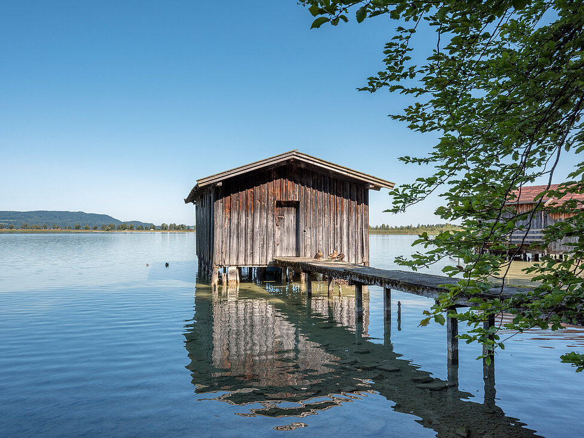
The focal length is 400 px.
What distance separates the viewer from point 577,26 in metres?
3.33

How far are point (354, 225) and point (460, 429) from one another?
43.9 ft

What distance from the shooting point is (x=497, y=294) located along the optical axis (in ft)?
20.3

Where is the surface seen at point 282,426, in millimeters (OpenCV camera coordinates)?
(-122, 2681, 5228)

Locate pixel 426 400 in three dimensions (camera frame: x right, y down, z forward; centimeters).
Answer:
(201, 272, 605)

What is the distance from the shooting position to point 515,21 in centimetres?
415

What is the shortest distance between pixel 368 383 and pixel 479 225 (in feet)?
14.6

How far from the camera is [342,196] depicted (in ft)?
59.3

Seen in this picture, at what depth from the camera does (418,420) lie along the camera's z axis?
5.39 meters

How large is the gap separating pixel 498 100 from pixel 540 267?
1553 mm

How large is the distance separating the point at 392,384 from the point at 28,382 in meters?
6.21

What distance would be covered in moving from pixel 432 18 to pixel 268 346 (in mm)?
7385

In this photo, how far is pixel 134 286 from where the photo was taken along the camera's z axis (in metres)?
19.2

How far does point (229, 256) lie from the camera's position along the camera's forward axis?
17038 mm

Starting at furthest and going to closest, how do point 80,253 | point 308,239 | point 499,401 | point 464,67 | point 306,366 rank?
point 80,253
point 308,239
point 306,366
point 499,401
point 464,67

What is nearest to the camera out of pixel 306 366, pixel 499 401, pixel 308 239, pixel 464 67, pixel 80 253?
pixel 464 67

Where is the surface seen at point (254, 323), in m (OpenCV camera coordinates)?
(-1.07, 2.96, 11.49)

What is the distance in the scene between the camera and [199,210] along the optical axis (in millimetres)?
25925

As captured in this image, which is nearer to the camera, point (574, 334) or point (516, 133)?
point (516, 133)

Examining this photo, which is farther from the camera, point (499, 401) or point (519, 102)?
point (499, 401)

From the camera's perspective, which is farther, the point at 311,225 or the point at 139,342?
the point at 311,225

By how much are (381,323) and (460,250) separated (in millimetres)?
9000

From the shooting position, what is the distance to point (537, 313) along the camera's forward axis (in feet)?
9.66
